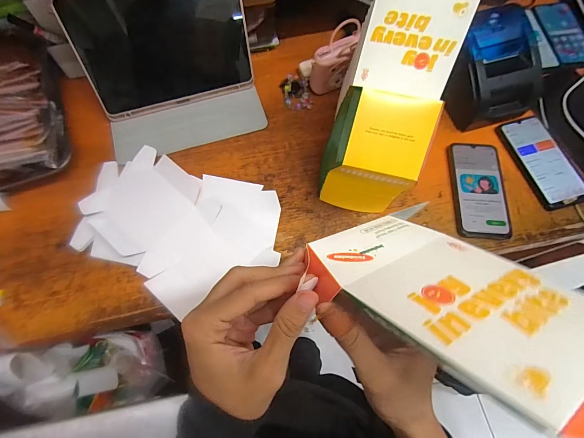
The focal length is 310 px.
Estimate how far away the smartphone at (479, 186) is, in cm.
52.7
